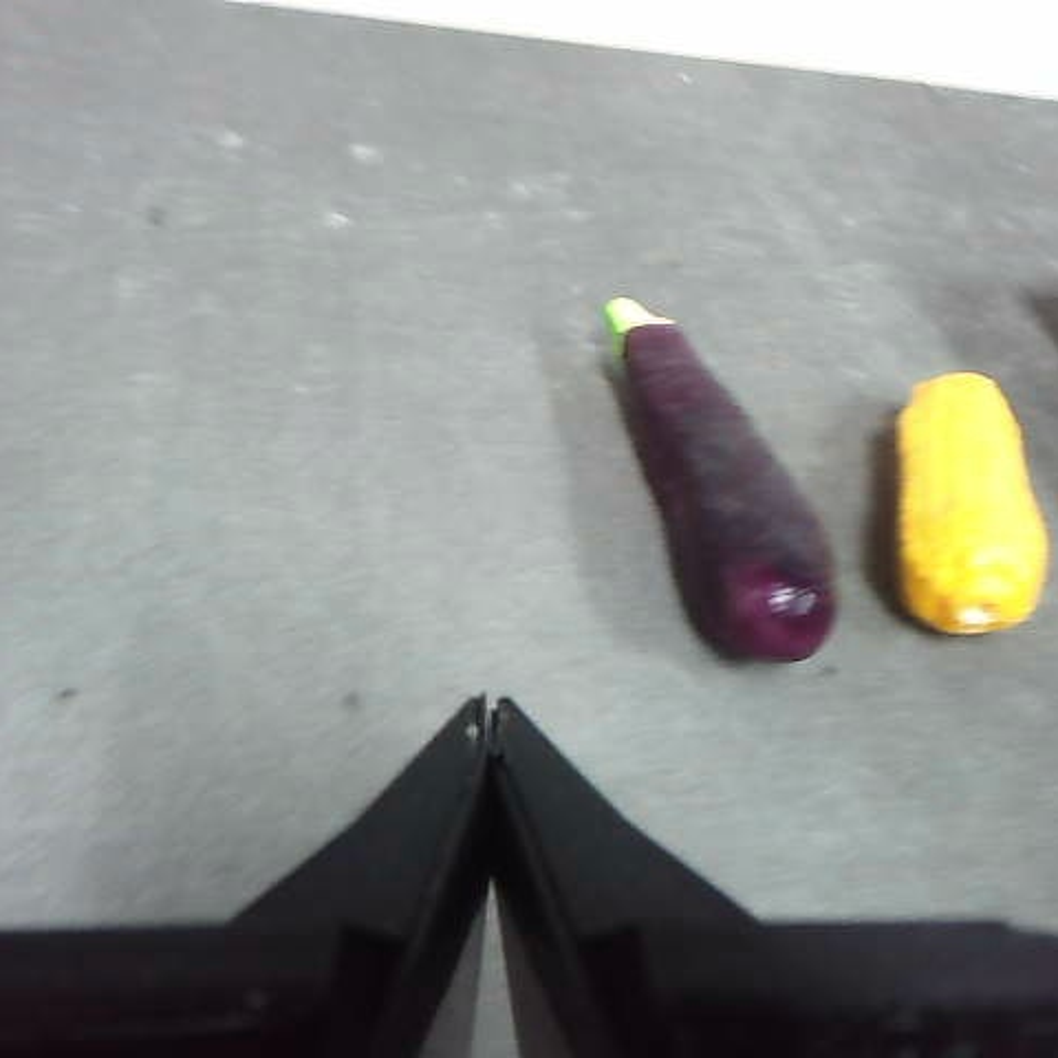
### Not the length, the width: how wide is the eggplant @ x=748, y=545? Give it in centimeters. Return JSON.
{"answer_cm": 4.4}

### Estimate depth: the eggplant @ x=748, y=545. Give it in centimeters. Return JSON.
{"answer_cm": 29.3}

